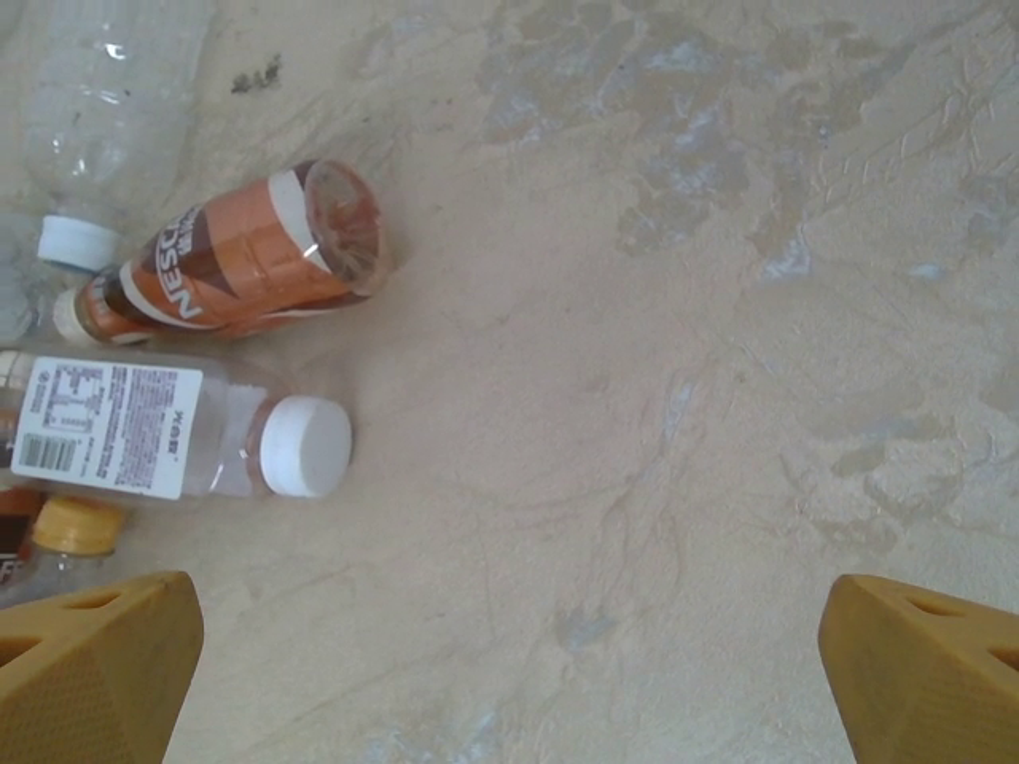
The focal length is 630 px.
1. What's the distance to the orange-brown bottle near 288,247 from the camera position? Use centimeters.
about 22.8 cm
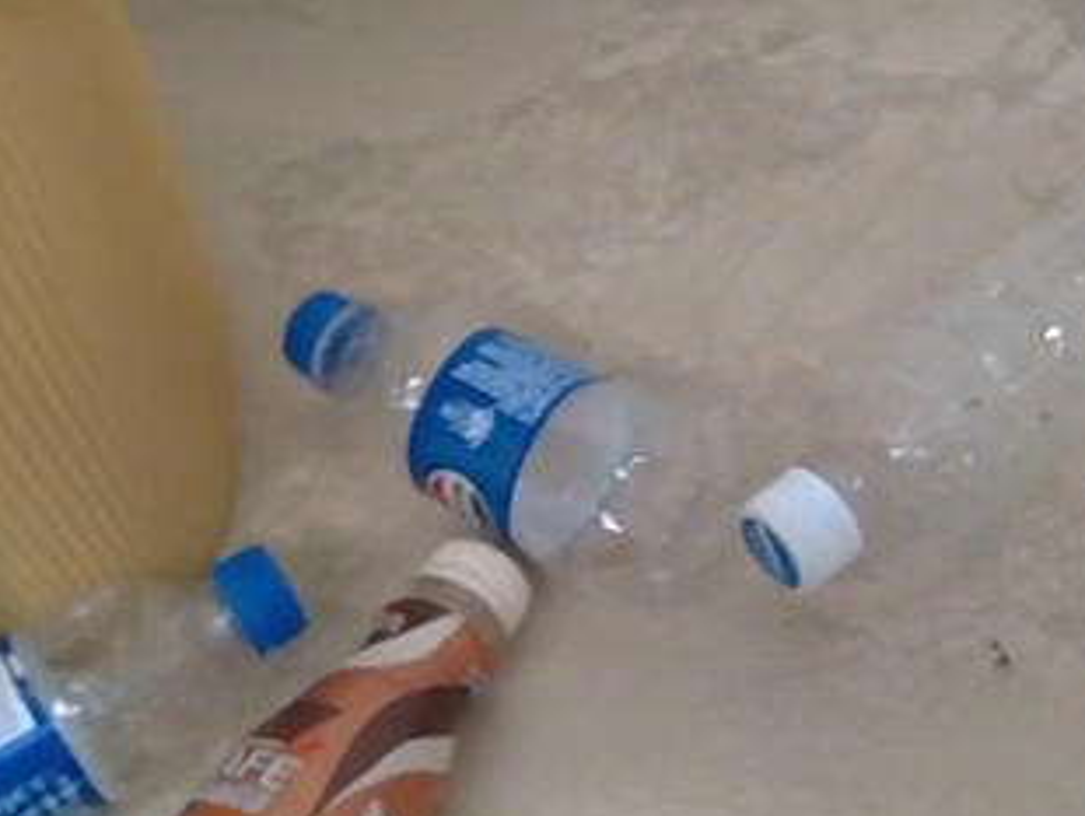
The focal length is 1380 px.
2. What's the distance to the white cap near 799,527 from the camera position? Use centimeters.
about 37.6 cm
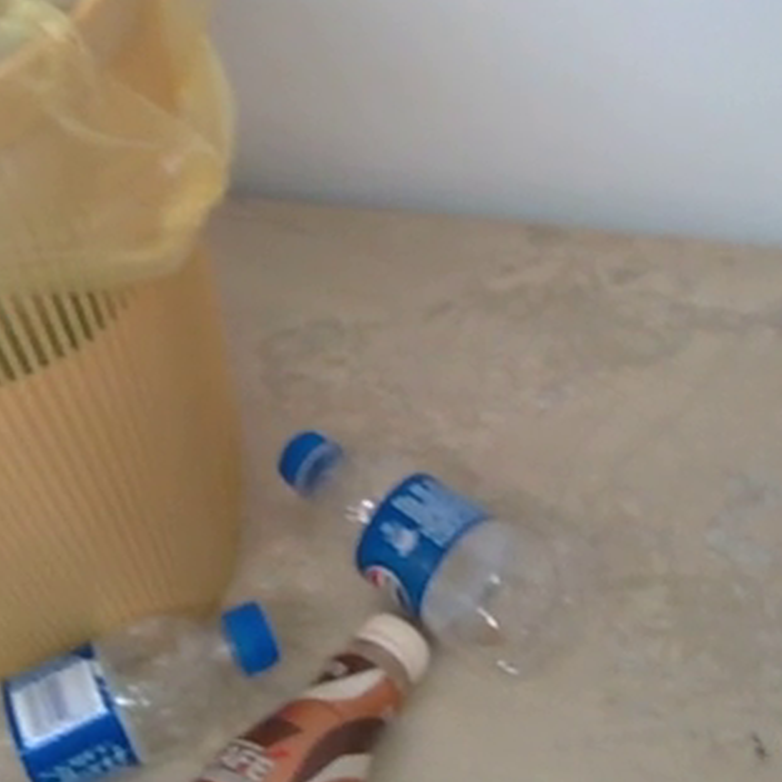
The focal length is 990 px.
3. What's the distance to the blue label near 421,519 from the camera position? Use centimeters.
about 43.2 cm
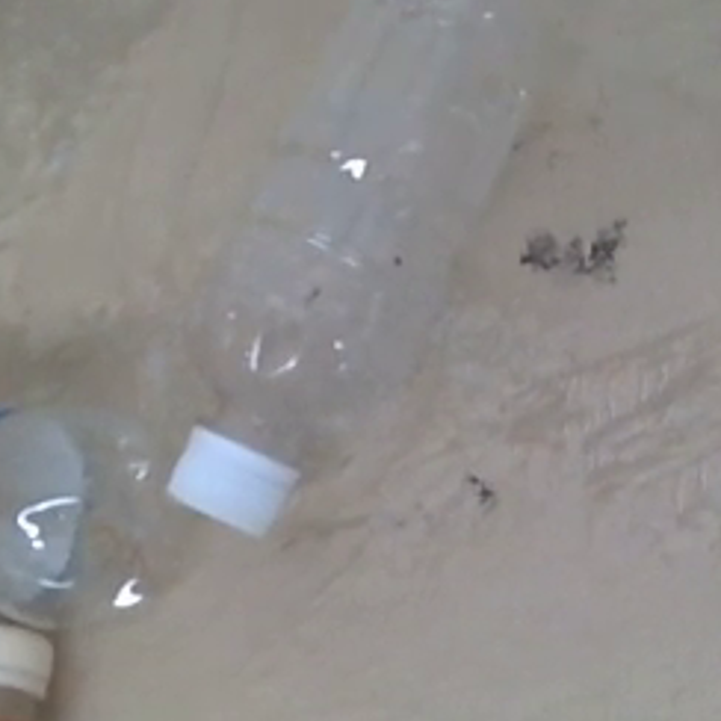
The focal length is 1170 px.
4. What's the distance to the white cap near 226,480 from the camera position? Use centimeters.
about 30.3 cm
